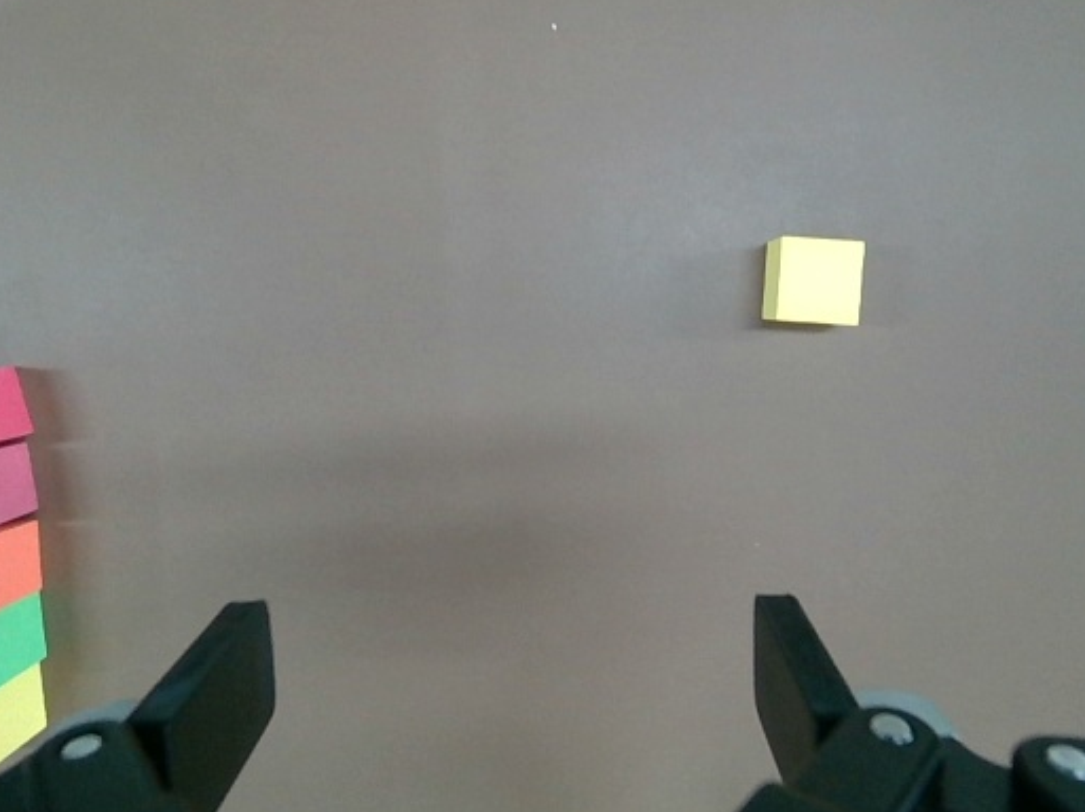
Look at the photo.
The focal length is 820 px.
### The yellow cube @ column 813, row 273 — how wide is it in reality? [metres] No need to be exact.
0.07 metres

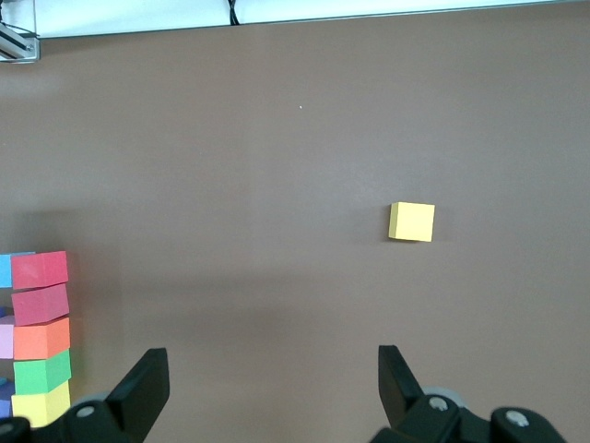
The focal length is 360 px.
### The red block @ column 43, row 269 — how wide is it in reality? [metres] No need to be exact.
0.06 metres

